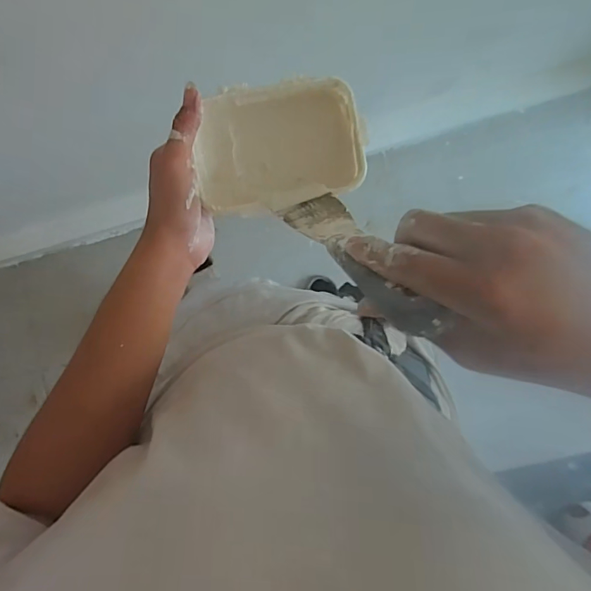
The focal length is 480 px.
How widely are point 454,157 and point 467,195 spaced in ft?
0.48

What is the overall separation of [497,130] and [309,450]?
1439mm

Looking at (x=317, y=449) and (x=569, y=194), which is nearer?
(x=317, y=449)

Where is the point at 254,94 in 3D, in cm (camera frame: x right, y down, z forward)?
(-3.4, -16.5, 37.3)

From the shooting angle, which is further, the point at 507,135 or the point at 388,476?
the point at 507,135

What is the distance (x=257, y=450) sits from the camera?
0.919ft

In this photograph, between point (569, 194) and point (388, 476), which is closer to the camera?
point (388, 476)

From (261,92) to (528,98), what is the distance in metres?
1.30

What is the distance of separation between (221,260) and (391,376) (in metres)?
1.06

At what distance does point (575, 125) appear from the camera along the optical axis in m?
1.48

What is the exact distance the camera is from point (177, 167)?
34.2cm

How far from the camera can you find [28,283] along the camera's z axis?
62.27 inches

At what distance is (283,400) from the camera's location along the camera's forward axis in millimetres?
329

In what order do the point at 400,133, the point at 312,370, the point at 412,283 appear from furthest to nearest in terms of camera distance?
the point at 400,133
the point at 312,370
the point at 412,283

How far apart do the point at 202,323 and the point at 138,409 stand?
127mm

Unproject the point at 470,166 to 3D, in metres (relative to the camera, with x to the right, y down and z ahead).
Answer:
(0.545, -0.411, 1.515)

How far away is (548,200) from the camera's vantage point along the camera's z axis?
1.61 metres

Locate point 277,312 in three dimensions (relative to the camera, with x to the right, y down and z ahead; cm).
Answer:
(-1.9, 1.5, 47.3)

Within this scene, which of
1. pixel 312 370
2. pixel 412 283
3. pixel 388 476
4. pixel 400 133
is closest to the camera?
pixel 412 283

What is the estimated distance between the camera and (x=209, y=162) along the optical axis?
0.39m

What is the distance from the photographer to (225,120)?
1.276ft

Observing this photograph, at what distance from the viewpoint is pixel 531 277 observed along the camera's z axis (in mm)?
210

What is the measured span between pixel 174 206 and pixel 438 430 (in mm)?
240
